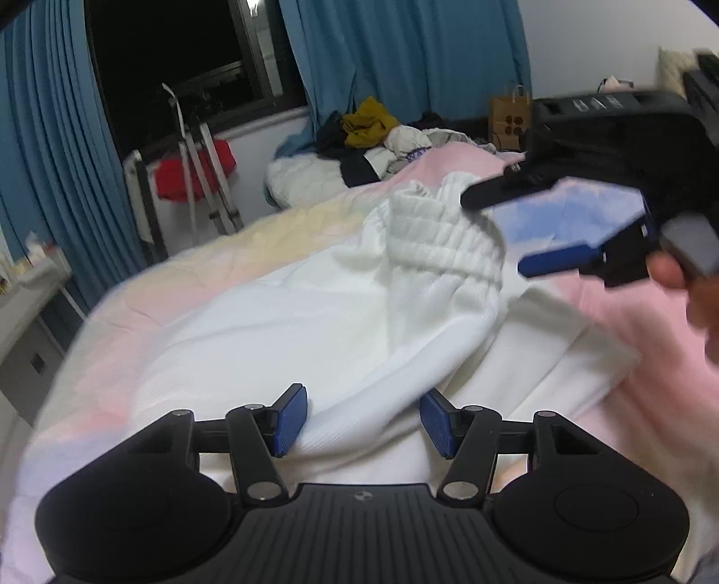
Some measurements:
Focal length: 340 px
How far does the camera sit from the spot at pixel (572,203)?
0.446 m
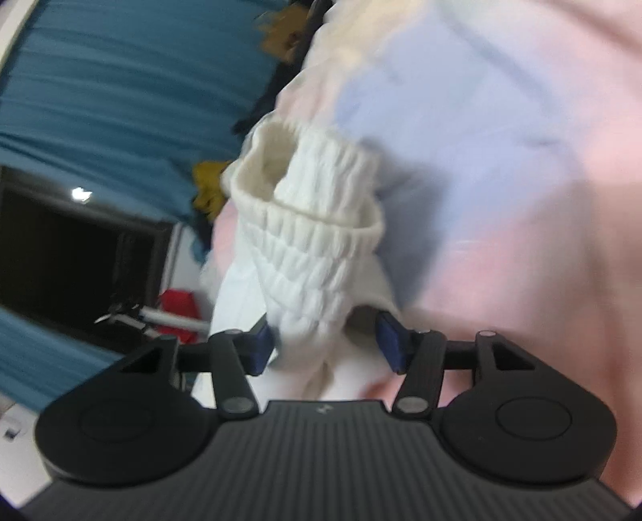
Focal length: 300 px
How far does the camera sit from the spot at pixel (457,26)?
0.141 m
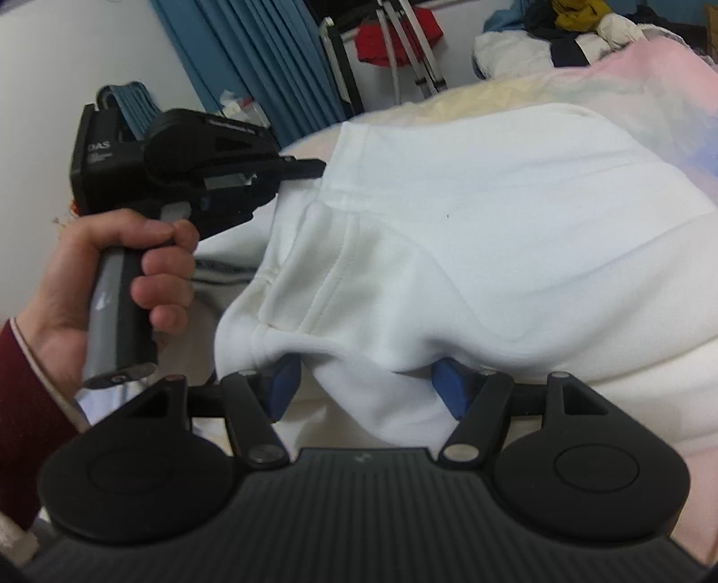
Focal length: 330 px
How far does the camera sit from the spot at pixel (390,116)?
0.574 m
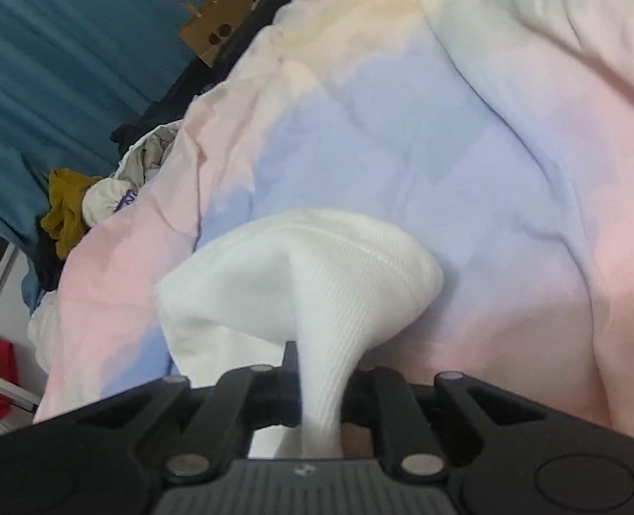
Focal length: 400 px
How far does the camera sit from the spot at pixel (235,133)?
0.416 m
